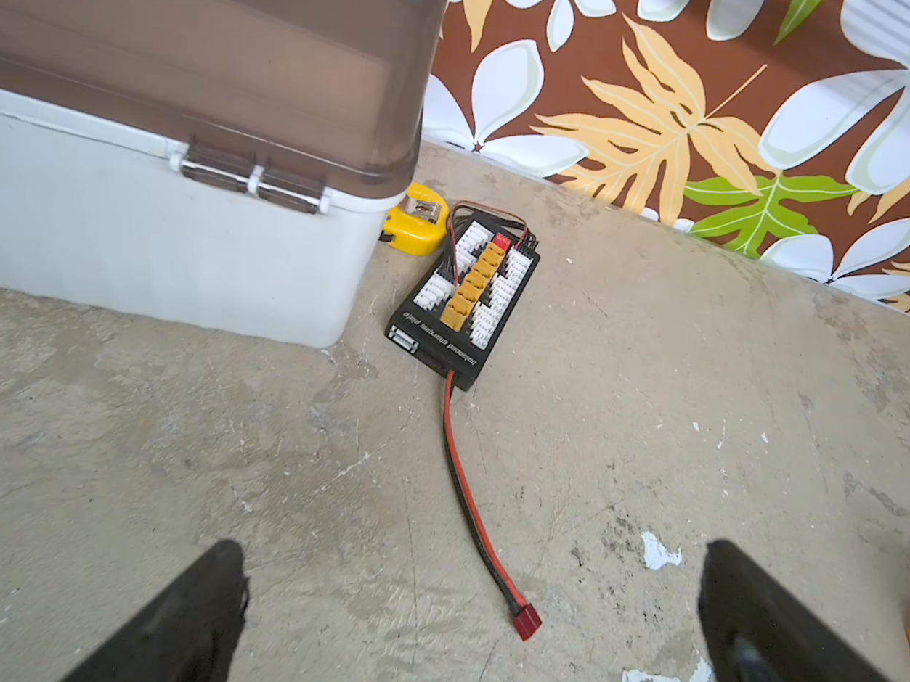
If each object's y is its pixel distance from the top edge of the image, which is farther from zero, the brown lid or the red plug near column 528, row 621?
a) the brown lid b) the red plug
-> b) the red plug
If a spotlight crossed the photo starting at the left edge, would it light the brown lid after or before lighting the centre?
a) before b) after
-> a) before
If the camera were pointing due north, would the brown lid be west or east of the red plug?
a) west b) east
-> a) west
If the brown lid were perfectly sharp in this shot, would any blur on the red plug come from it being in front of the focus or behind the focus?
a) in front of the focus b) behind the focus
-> b) behind the focus
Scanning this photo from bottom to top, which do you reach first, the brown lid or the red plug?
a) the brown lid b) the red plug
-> b) the red plug
